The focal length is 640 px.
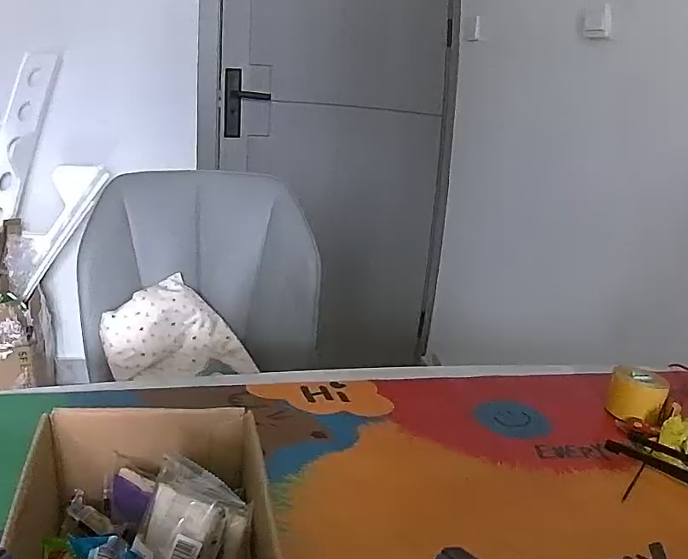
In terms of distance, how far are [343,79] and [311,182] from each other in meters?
0.384

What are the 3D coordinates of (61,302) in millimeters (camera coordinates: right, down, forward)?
(-957, 58, 2023)

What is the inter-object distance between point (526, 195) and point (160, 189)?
1.054m

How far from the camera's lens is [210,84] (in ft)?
6.651

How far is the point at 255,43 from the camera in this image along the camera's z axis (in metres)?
2.034

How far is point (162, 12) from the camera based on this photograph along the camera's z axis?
6.316 ft

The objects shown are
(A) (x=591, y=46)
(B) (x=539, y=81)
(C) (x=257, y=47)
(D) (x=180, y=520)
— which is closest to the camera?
(D) (x=180, y=520)

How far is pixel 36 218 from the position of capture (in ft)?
6.469

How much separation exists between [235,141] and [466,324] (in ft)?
3.276

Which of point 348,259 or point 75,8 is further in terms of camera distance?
point 348,259

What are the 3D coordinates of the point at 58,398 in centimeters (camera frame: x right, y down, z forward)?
(-32.2, 13.0, 65.8)

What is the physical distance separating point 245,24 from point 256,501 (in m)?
1.913

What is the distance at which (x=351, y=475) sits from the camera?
58.0 centimetres

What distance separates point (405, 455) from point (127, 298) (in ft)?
2.494

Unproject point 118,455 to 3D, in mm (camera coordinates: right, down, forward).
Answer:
(-171, 132, 449)

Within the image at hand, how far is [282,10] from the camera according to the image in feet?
6.645

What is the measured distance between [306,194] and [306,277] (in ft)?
3.395

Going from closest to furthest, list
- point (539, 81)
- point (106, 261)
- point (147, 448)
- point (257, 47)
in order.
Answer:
point (147, 448) < point (106, 261) < point (539, 81) < point (257, 47)

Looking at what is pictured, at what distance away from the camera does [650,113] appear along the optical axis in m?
1.259

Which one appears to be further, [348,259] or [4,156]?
[348,259]

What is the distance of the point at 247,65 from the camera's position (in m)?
2.051

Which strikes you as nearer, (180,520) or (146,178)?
(180,520)

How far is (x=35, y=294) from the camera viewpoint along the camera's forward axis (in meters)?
1.876
